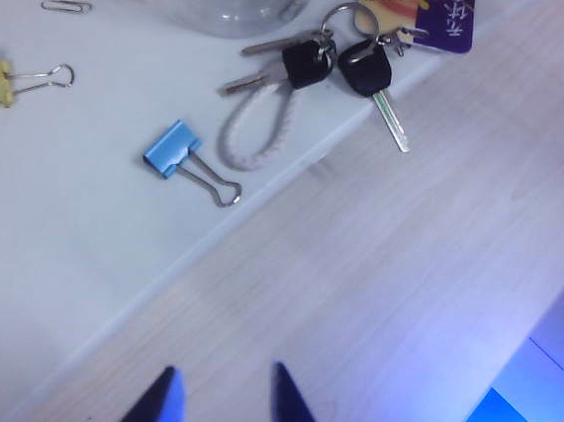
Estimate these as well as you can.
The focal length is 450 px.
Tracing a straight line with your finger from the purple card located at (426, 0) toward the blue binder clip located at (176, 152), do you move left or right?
Left.
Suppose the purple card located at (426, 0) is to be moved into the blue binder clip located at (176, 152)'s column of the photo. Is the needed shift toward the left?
Yes.
